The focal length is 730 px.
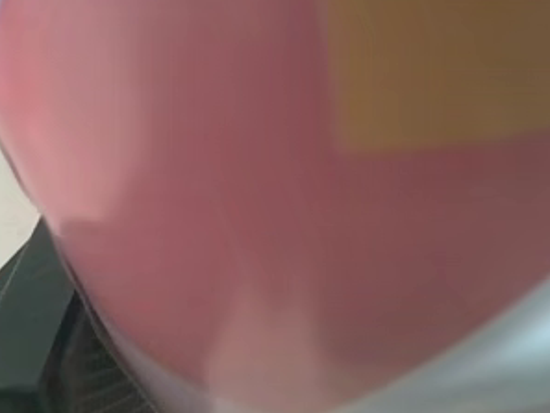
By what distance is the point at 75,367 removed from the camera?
6.5cm

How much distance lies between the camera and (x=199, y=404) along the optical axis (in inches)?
2.55

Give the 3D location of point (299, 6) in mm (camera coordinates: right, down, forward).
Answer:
(1, -12, 45)

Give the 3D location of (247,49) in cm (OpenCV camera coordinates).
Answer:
(-0.2, -1.0, 4.7)

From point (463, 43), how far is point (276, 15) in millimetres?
12

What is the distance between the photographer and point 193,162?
0.055m

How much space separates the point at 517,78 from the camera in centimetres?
4.7

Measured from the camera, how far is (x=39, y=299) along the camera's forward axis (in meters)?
0.067

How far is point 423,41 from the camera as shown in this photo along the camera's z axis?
0.148 feet

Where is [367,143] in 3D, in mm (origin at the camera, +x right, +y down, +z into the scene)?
(6, -4, 50)

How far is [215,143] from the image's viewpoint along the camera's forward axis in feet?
0.174

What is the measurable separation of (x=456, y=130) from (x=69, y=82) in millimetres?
29

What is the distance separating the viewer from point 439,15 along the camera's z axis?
0.144 ft

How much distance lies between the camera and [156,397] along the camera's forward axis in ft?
0.231
